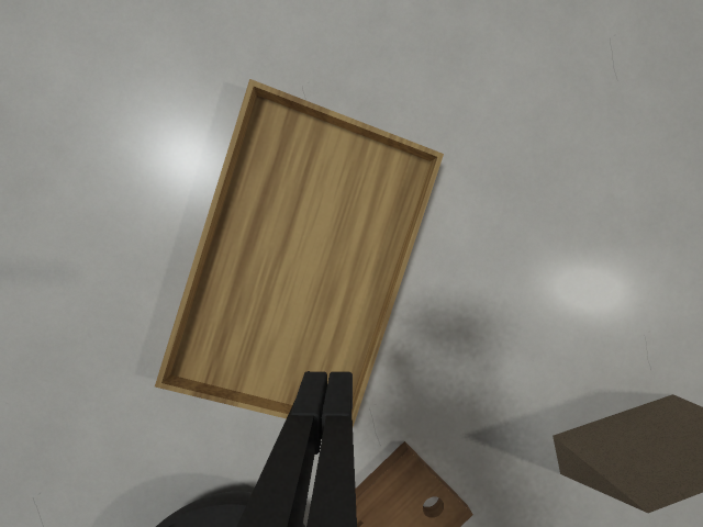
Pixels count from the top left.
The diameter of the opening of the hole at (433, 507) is 18 millimeters.
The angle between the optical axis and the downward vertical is 8°.
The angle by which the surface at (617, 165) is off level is 0°.
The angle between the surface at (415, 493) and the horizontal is 0°.
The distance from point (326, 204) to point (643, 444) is 300 millimeters.
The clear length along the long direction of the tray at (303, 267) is 206 millimeters.
